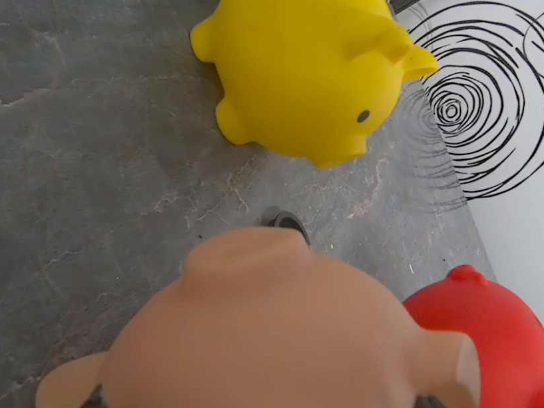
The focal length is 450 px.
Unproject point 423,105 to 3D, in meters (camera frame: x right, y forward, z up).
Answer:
(0.238, 0.701, 0.147)

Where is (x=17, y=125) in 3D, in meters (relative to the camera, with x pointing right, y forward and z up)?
(-0.094, 0.160, 0.027)

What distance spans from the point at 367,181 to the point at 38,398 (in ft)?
1.070

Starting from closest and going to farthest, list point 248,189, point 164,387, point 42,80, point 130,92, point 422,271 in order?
point 164,387
point 42,80
point 130,92
point 248,189
point 422,271

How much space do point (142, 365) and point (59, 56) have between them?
0.464 feet

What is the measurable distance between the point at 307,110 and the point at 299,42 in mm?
32

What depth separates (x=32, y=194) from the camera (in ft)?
0.517

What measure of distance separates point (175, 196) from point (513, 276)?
0.685 meters

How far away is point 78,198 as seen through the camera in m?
0.172

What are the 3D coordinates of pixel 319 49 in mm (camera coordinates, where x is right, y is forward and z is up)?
(23, 212, 71)

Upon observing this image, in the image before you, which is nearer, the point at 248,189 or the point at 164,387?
the point at 164,387

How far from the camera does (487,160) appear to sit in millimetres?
745

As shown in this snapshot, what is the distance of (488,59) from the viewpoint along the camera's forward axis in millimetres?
733

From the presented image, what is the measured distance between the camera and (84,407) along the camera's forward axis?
0.093 metres

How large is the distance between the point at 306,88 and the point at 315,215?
0.382ft

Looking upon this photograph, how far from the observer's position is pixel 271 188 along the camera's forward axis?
0.284 m

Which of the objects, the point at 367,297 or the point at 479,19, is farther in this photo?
the point at 479,19

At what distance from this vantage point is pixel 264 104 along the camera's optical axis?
236 mm

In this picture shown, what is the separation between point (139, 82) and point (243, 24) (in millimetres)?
61

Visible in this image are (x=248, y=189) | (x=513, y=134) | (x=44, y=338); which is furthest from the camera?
(x=513, y=134)

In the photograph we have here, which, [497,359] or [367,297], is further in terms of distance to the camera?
[497,359]

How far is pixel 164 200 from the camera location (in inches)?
8.16

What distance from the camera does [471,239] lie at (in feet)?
2.138
